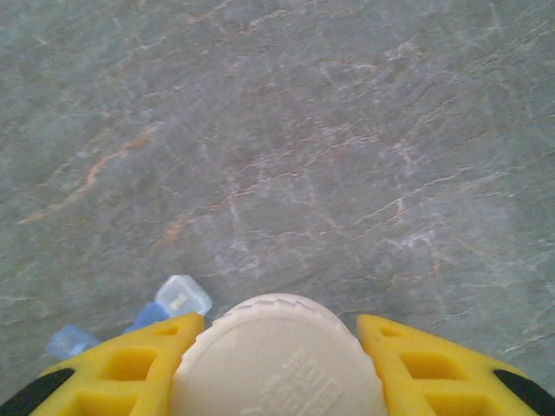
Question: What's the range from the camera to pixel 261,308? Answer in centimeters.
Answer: 7.3 centimeters

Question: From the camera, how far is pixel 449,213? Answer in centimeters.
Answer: 24.8 centimeters

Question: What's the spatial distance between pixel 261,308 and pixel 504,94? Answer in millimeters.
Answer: 270 millimeters

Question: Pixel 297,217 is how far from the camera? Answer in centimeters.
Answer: 27.8 centimeters

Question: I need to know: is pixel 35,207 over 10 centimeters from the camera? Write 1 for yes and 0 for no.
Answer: 1

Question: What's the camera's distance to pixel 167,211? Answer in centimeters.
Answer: 31.1 centimeters

